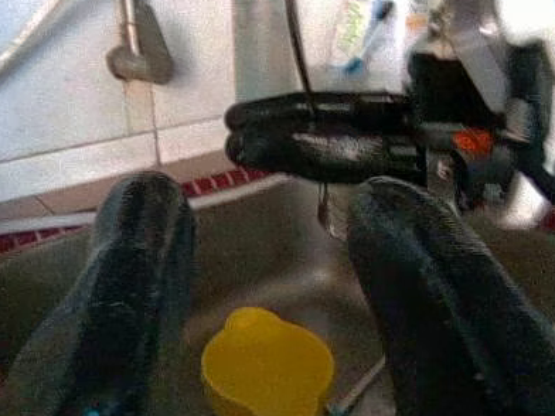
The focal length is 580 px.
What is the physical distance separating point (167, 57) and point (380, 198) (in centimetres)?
42.7

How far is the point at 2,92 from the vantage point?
1.541 ft

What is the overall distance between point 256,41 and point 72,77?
18.3 centimetres

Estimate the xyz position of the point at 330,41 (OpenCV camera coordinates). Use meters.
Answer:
(0.064, -0.203, 0.696)

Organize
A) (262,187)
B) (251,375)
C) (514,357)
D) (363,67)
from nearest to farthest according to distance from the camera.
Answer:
(514,357) → (251,375) → (262,187) → (363,67)

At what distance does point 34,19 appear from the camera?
1.462 ft

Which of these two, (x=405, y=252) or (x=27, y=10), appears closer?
(x=405, y=252)

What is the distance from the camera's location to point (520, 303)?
0.069 metres

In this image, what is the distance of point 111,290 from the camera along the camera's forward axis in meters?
0.064

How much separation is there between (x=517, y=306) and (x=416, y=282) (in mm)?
13

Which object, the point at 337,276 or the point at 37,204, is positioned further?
the point at 337,276

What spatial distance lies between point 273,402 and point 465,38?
311 mm

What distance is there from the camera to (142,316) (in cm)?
6.3

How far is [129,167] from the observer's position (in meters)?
0.569

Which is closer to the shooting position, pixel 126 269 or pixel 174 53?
pixel 126 269

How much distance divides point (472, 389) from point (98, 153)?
52.1 cm

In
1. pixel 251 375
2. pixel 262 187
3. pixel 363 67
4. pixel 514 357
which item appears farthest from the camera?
pixel 363 67

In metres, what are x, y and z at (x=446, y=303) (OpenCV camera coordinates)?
(0.020, 0.012, 0.071)

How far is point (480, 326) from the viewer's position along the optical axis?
66 millimetres

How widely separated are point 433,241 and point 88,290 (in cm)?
4.6

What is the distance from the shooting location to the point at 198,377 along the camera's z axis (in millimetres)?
495

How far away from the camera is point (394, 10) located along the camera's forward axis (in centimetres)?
66.3

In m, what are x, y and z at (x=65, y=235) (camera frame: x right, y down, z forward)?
(-0.173, 0.023, 0.455)
